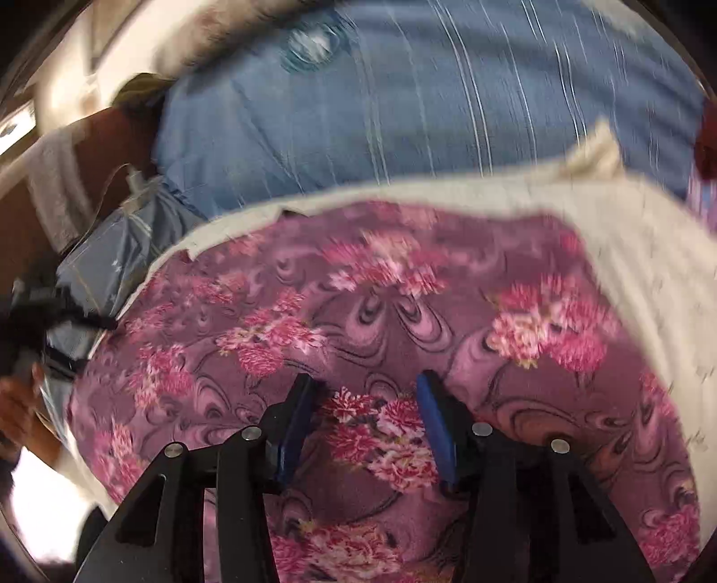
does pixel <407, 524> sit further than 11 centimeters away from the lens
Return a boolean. false
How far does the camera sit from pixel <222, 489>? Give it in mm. It's about 49 millimeters away.
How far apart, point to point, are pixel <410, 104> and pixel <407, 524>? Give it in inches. Roughly 17 inches.
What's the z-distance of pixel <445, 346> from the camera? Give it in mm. I'd say 108 millimeters.
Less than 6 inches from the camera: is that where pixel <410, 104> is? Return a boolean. false
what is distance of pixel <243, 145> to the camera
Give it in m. It's roughly 0.40 meters from the lens.
